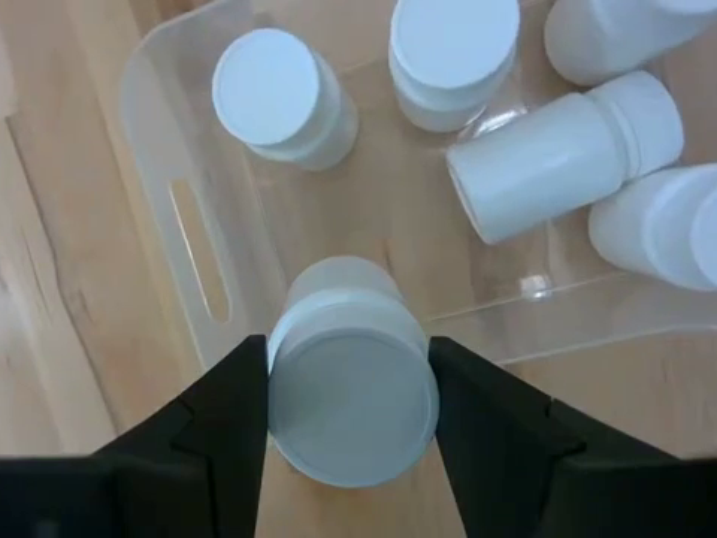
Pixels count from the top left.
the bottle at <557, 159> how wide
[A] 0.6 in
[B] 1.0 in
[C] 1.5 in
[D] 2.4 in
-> [C]
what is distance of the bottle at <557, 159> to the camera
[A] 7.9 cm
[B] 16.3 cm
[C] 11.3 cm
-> [B]
